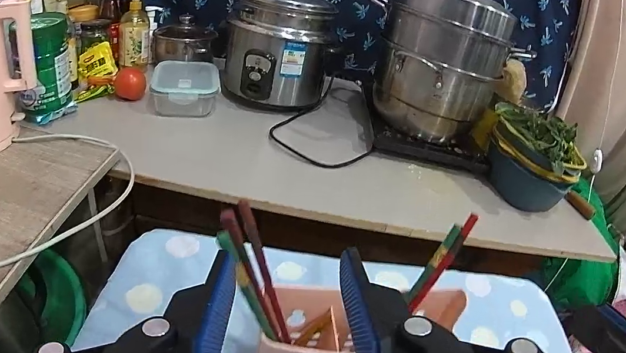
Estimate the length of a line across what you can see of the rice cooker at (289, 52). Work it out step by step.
True size ~ 22.3 cm
Edge pixels: (227, 40), (325, 59)
Apparent size = sqrt((325 - 227)**2 + (59 - 40)**2) = 100 px
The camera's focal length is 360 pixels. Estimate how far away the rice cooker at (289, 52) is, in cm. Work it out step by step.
Depth = focal length * true size / apparent size = 360 * 22.3 / 100 = 80.3 cm
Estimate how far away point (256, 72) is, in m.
0.749
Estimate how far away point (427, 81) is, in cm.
64.5
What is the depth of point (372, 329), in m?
0.081
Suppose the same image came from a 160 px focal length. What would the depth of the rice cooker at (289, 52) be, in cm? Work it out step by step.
Depth = focal length * true size / apparent size = 160 * 22.3 / 100 = 35.7 cm
